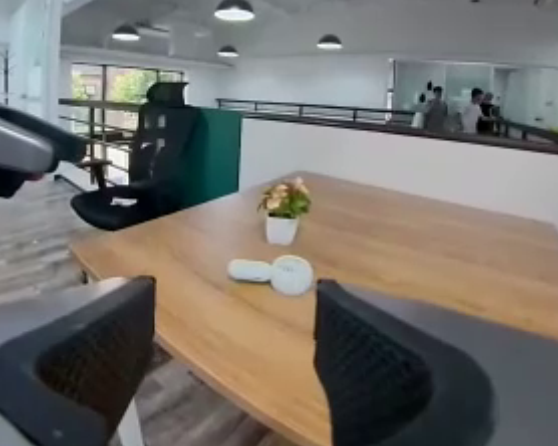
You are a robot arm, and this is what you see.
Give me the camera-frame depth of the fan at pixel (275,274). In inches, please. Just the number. 21.3
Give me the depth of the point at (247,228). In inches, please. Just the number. 30.2
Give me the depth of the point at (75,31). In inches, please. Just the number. 152.2
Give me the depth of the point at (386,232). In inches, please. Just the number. 32.4
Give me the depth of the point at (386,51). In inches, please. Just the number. 214.1
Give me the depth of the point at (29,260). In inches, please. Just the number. 67.3
